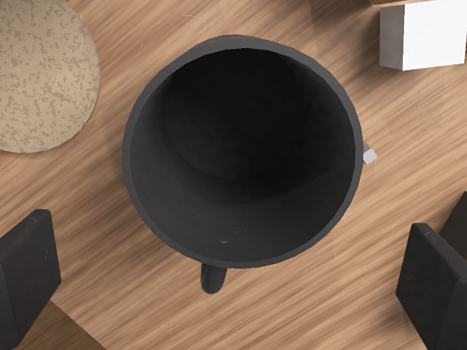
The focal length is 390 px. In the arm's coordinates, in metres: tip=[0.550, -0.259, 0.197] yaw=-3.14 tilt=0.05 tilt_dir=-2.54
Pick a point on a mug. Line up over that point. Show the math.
Mug: pixel (241, 154)
Going straight down, the gripper lands at: (224, 131)
Offset right in the picture ≈ 0.011 m
Offset up in the picture ≈ -0.014 m
Picture right, in the arm's axes = (cos(yaw), sin(yaw)) = (cos(-3.14), sin(-3.14)) = (-1.000, -0.002)
Picture up, in the arm's axes = (-sin(yaw), cos(yaw)) = (0.002, -1.000)
Move = offset right · picture right + offset up · picture up = 0.011 · (-1.000, -0.002) + (-0.014) · (0.002, -1.000) = (-0.011, 0.014) m
Target = tip + move = (0.550, -0.259) + (-0.011, 0.014) = (0.539, -0.245) m
Distance to move = √((-0.011)² + 0.014²) = 0.018 m
Already lined up (within 0.02 m)? 0.018 < 0.02, so yes
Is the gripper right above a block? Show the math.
Block: pixel (423, 34)
Going straight down, the gripper lands at: (224, 131)
Offset right in the picture ≈ 0.096 m
Offset up in the picture ≈ 0.058 m
Picture right, in the arm's axes = (cos(yaw), sin(yaw)) = (cos(-3.14), sin(-3.14)) = (-1.000, -0.002)
Picture up, in the arm's axes = (-sin(yaw), cos(yaw)) = (0.002, -1.000)
Move = offset right · picture right + offset up · picture up = 0.096 · (-1.000, -0.002) + 0.058 · (0.002, -1.000) = (-0.096, -0.058) m
Target = tip + move = (0.550, -0.259) + (-0.096, -0.058) = (0.454, -0.317) m
Distance to move = √((-0.096)² + (-0.058)²) = 0.112 m
Lined up (within 0.02 m)? 0.112 ≥ 0.02, so no
